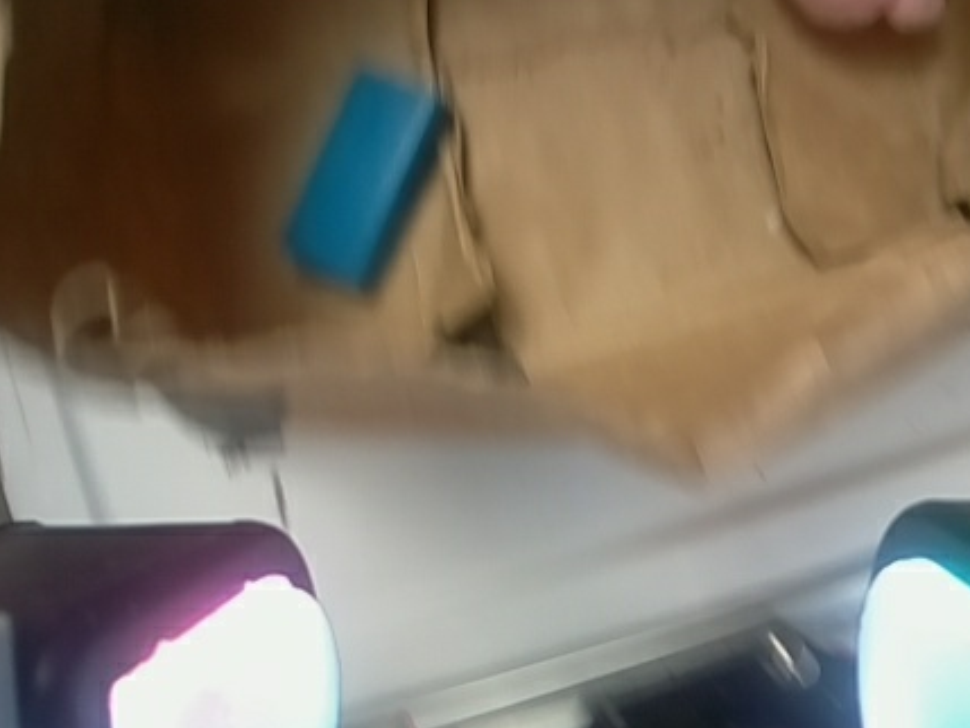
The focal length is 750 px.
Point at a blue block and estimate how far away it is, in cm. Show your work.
Position in the image: (376, 159)
Edge pixels: (325, 278), (409, 86)
Size in the image = √((409 − 325)² + (278 − 86)²) = 210 px
True size ≈ 6.5 cm
Depth = focal length × true size / size in the image = 750 × 6.5 / 210 = 23.2 cm
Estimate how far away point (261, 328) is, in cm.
23.6
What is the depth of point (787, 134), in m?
0.242
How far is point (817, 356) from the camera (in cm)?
12.3
